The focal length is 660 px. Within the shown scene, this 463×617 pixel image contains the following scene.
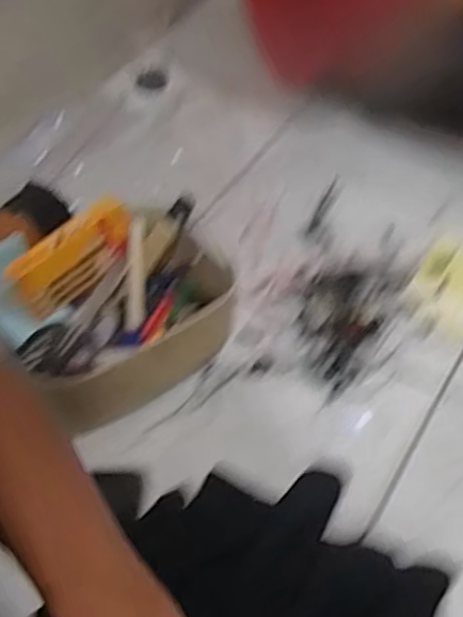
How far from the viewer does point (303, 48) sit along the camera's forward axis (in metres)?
0.990

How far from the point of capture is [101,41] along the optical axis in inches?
44.09

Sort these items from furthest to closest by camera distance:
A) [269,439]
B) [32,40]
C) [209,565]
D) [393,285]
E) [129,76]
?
[129,76] → [32,40] → [393,285] → [269,439] → [209,565]

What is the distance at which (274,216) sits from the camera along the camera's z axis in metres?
0.912

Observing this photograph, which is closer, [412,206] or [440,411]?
[440,411]

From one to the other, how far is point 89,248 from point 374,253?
362 millimetres

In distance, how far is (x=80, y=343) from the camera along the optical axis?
71.9cm

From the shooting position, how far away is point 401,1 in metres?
0.918

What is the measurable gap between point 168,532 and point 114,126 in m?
0.708

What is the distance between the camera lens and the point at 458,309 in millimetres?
795

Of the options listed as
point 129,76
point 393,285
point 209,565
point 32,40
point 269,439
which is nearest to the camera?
point 209,565

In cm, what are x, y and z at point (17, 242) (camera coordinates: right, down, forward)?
(-22.0, -6.6, 71.4)

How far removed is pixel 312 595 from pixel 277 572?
0.030m

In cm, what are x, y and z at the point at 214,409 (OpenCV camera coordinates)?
(-1.8, 11.3, 72.9)

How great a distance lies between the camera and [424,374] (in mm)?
742

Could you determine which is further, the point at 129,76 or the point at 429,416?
the point at 129,76

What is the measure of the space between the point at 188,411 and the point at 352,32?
1.906ft

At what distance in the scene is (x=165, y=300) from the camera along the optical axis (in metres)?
0.799

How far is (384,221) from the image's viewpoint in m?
0.883

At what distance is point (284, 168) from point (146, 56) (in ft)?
1.094

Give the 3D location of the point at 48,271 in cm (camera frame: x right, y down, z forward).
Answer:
(-19.0, -3.6, 71.5)

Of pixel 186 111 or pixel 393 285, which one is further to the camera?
pixel 186 111

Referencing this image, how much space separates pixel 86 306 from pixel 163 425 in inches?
6.17
